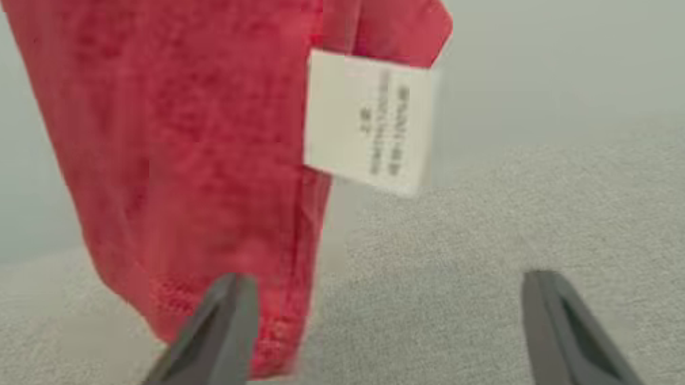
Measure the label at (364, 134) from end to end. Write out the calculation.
Physical span ≈ 2.6 cm
Edges: (356, 183), (377, 61)
Span in pixels = √((377 - 356)² + (183 - 61)²) = 124 px
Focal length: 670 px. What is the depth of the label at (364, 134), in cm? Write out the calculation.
Depth = focal length × physical span / span in pixels = 670 × 2.6 / 124 = 14.0 cm
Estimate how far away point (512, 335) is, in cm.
32.3
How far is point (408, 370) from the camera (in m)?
0.32
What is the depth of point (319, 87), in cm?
14.6
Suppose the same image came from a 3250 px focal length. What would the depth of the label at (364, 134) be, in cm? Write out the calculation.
Depth = focal length × physical span / span in pixels = 3250 × 2.6 / 124 = 68.1 cm
